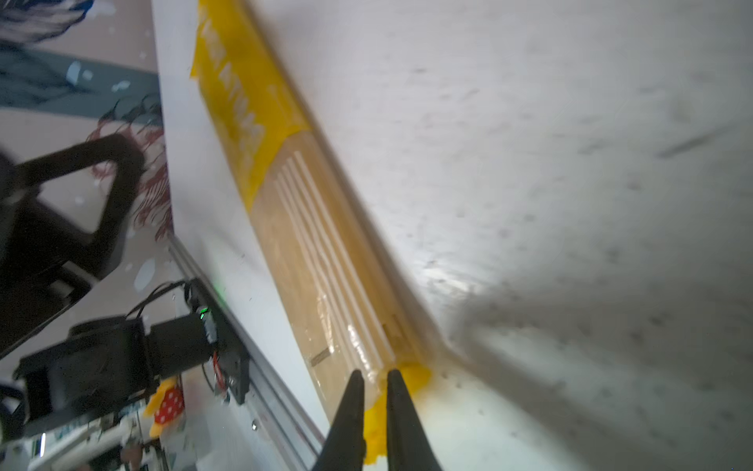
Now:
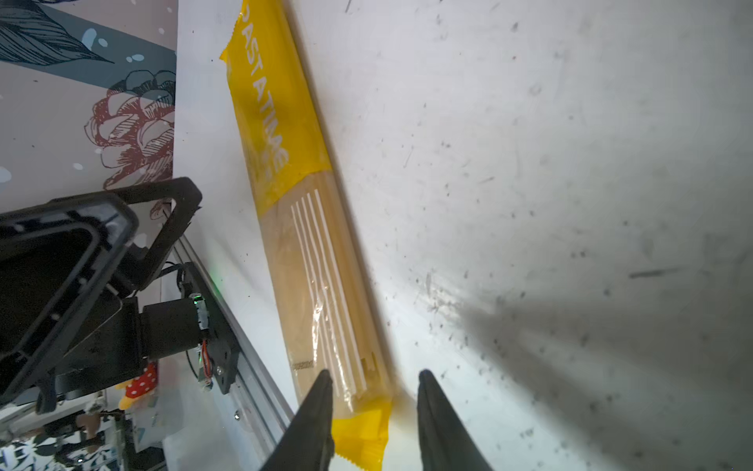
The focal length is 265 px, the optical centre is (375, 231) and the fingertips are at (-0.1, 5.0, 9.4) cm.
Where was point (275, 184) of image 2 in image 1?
[256, 166]
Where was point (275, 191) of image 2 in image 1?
[257, 174]
